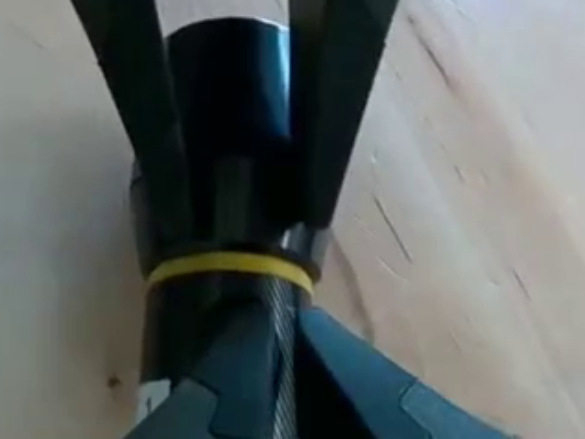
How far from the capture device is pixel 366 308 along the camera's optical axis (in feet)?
0.537

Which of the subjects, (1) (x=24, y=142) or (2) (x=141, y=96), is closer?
(2) (x=141, y=96)

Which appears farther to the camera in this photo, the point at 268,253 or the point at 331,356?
the point at 268,253

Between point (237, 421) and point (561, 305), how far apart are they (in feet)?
0.467

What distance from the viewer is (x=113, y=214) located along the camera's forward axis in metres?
0.162

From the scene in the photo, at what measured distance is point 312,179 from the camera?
0.124 metres

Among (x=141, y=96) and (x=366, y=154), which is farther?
(x=366, y=154)

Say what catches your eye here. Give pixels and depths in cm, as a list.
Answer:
- black flashlight [222,174]: 12.3 cm

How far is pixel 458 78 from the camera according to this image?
21.5 centimetres

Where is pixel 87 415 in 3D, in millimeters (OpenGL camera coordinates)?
(-49, -47, -136)

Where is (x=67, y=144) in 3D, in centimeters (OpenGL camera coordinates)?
(-6.6, 2.2, -16.9)

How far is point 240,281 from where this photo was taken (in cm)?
11.5

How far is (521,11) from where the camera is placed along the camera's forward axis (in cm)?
24.0

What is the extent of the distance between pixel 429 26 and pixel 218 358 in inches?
7.13

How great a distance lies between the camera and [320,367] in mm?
79

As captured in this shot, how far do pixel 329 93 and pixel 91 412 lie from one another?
9.2cm

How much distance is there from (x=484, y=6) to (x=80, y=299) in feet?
0.611

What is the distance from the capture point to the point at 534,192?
7.73 inches
